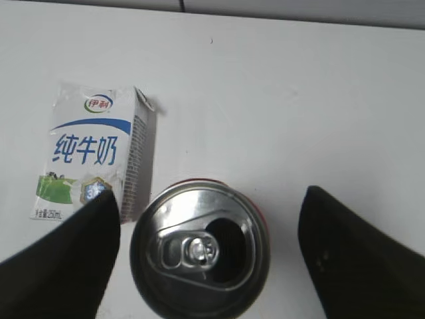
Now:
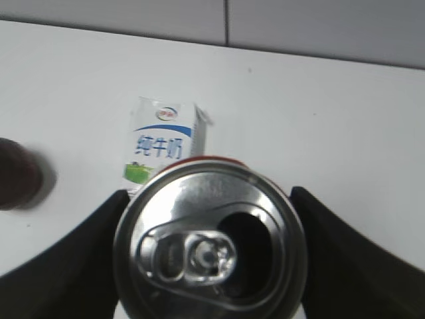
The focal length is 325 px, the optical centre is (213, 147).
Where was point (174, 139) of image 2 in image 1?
[107, 138]
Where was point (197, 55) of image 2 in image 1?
[142, 24]
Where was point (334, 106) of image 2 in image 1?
[319, 83]
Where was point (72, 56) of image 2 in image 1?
out of view
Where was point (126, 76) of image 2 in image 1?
[50, 55]
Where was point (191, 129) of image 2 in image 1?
[131, 122]
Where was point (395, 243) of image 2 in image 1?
hidden
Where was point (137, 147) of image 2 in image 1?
[56, 151]
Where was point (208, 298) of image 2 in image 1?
moved
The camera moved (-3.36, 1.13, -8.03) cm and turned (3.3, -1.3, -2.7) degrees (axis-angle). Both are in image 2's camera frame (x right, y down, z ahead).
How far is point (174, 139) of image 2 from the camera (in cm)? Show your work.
Match in image 1: (107, 138)
Lens distortion: small
With the camera's turn undone = (107, 138) rotated by (-3.3, 1.3, 2.7) degrees = (115, 152)
Parallax in x = 115 - 174 = -59 px
Pixels from centre = 115 - 213 = -98 px
Depth = (focal length * move right - pixels from centre * move ahead) / parallax = (325 * (-3.36) - (-98) * (-8.03)) / (-59) = (-1092 - 786.94) / (-59) = -1878.94 / (-59) = 31.8 cm
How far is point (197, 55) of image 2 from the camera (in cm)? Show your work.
Match in image 1: (142, 24)
Lens distortion: small
With the camera's turn undone = (142, 24) rotated by (-3.3, 1.3, 2.7) degrees = (156, 43)
Parallax in x = 156 - 197 = -41 px
Pixels from centre = 156 - 213 = -57 px
Depth = (focal length * move right - pixels from centre * move ahead) / parallax = (325 * (-3.36) - (-57) * (-8.03)) / (-41) = (-1092 - 457.71) / (-41) = -1549.71 / (-41) = 37.8 cm
